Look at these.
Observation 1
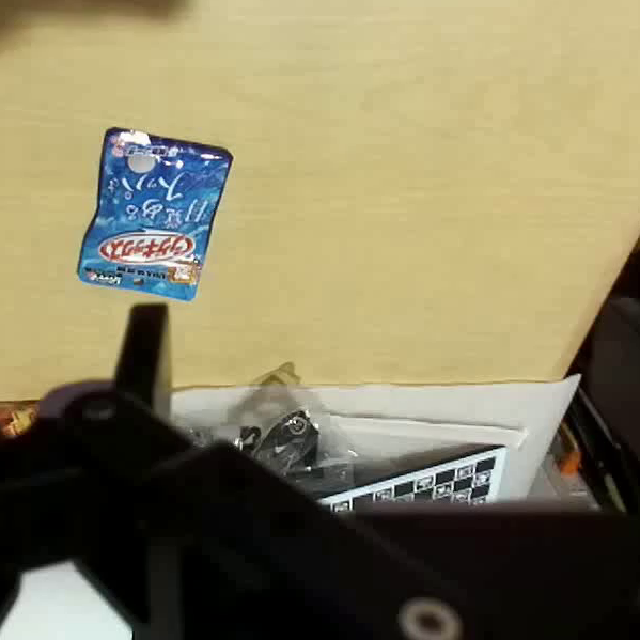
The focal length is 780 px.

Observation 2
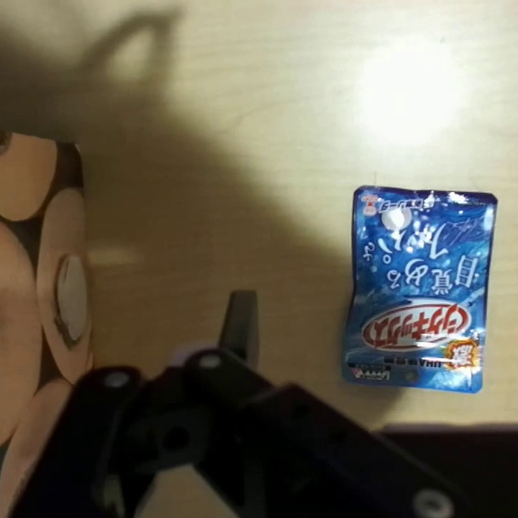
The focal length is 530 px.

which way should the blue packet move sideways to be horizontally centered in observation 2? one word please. Left.
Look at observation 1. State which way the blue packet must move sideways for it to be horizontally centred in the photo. Right.
